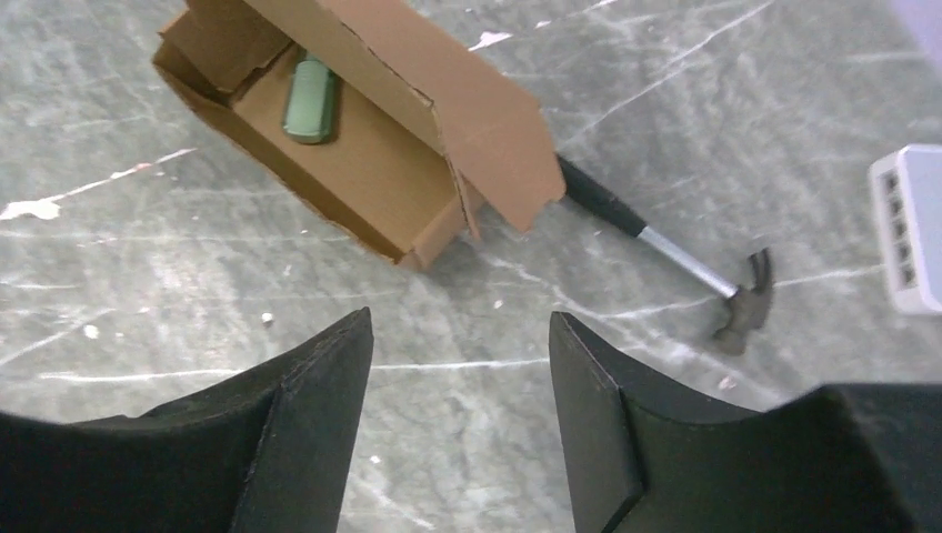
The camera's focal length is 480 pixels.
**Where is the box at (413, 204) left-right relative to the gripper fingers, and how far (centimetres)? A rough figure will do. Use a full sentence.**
I need to move sideways to line up with the box at (413, 204), and the move is 3 cm to the left.

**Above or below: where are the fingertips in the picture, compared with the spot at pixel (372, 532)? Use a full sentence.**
The fingertips appear above the spot at pixel (372, 532) in the picture.

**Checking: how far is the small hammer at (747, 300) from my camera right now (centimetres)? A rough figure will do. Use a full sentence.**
From the lens, the small hammer at (747, 300) is about 28 cm away.

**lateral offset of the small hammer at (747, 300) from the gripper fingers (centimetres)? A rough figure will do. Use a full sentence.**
The side-to-side move that centers the gripper on the small hammer at (747, 300) is 16 cm to the right.

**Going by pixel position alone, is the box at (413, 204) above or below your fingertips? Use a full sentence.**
The box at (413, 204) appears above the fingertips in the image.

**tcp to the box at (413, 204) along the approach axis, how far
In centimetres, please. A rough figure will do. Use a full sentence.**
Along where the gripper points, the separation between its tips and the box at (413, 204) is 13 cm.

